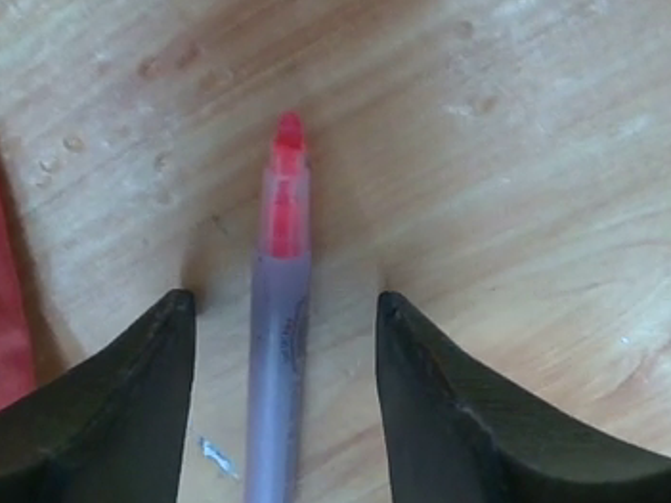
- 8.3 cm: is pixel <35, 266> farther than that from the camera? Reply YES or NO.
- YES
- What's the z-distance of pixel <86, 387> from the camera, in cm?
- 9.4 cm
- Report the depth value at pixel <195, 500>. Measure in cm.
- 17.9 cm
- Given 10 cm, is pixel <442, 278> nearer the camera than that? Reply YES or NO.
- NO
